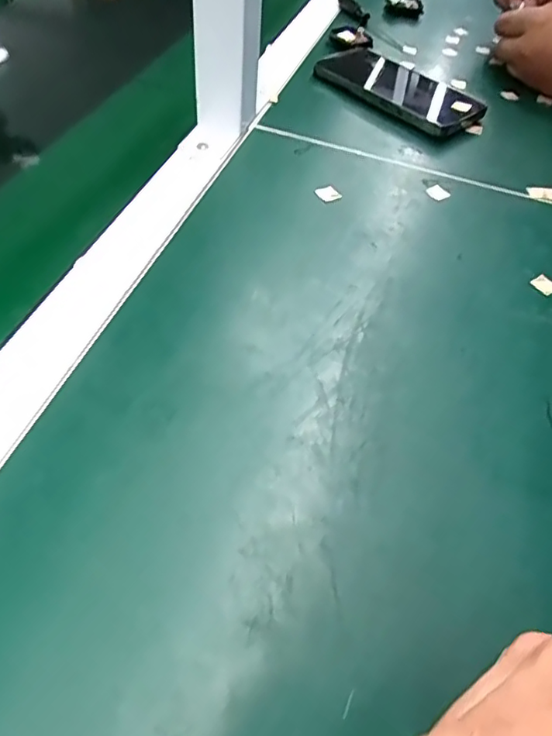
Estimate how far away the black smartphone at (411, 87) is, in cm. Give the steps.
Edge pixels: (325, 56), (471, 125)
Physical size across the view ~ 15.7 cm
Apparent size = sqrt((471 - 325)**2 + (125 - 56)**2) = 161 px
Focal length ~ 540 px
Distance = focal length * physical size / apparent size = 540 * 15.7 / 161 = 52.7 cm
